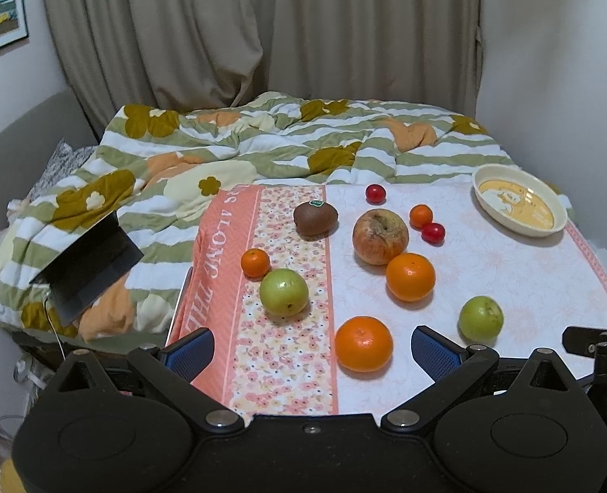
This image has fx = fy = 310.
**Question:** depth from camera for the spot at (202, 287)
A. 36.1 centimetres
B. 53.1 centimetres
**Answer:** A. 36.1 centimetres

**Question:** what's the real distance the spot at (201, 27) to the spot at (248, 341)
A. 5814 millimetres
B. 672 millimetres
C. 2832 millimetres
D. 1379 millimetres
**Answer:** D. 1379 millimetres

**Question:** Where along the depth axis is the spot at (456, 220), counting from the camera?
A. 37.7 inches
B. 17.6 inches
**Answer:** B. 17.6 inches

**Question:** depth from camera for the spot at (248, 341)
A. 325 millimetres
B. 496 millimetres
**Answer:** A. 325 millimetres

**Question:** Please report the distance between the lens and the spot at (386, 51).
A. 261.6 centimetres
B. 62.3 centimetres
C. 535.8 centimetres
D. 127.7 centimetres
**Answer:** D. 127.7 centimetres

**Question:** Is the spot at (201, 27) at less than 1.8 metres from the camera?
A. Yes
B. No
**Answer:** A. Yes

